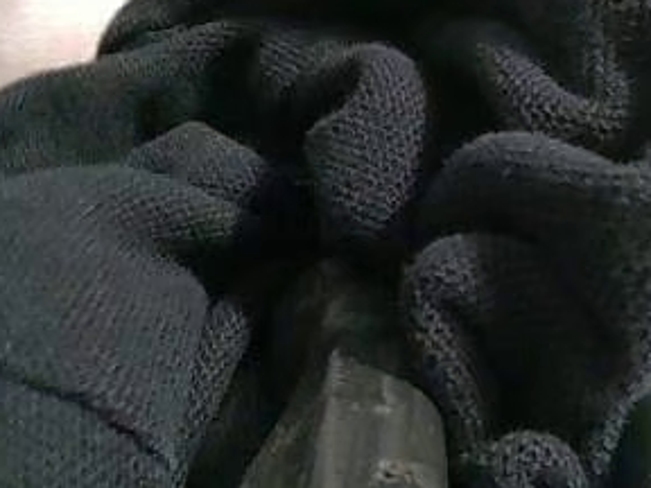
Pixel (x=25, y=254) lies at roughly 0.076 meters from the camera.
Pixel (x=211, y=107) lies at roughly 0.104 meters from the camera.
Pixel (x=242, y=86) lies at roughly 0.102 meters from the camera.
Pixel (x=618, y=32) lies at roughly 0.072 meters from the camera.
Pixel (x=179, y=48) lies at roughly 0.102 meters from the camera.
Pixel (x=502, y=220) lies at roughly 0.070 meters from the camera.
The distance from the camera to pixel (x=380, y=254) is 0.084 meters.
The actual distance between pixel (x=242, y=86) and pixel (x=211, y=107) is close to 0.004 meters.
